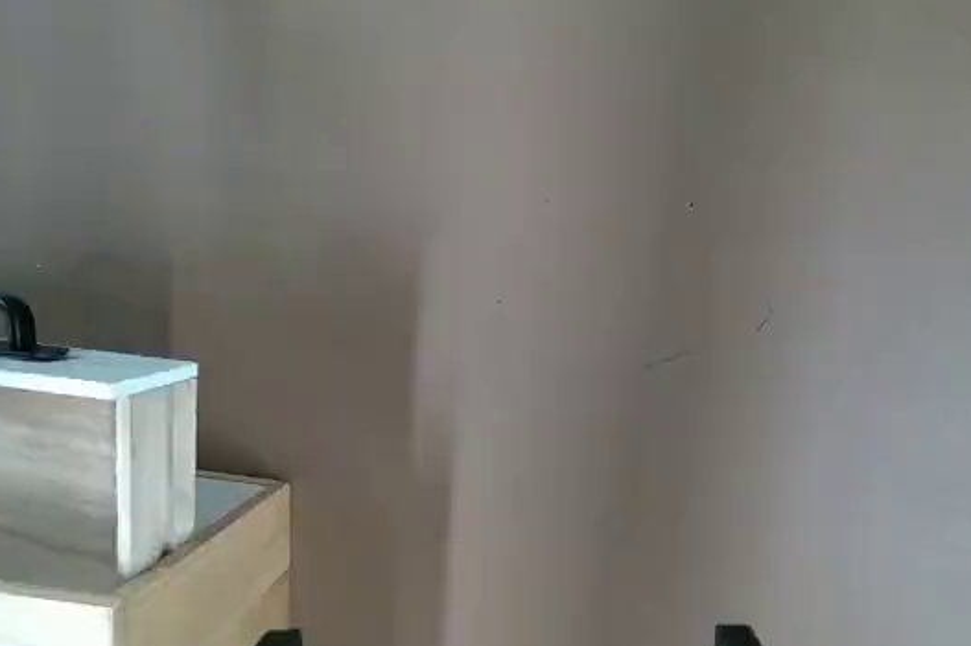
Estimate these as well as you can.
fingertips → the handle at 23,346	405 millimeters.
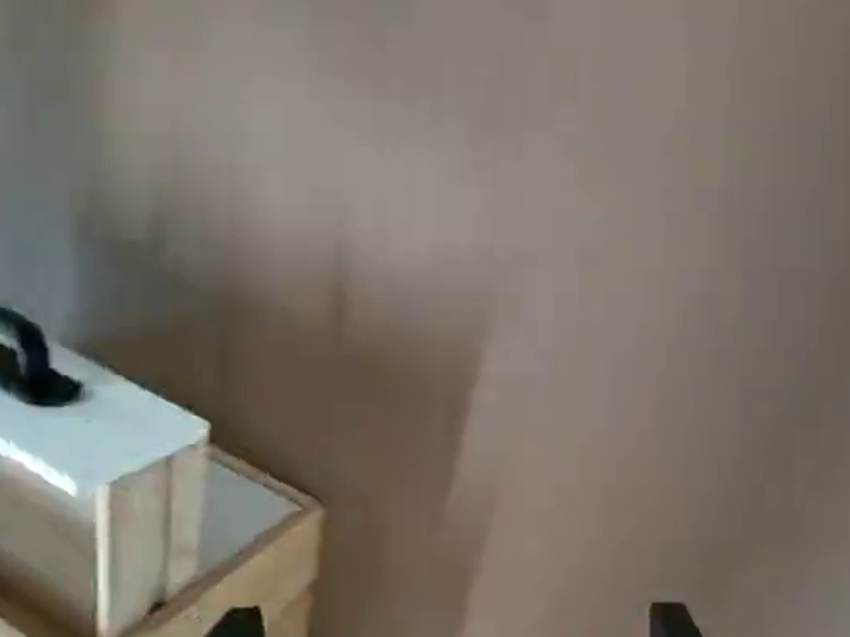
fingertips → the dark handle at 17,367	330 millimeters.
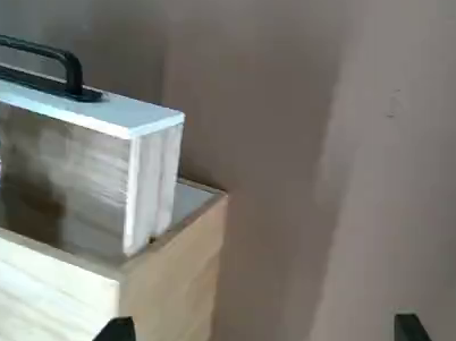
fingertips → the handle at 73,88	298 millimeters.
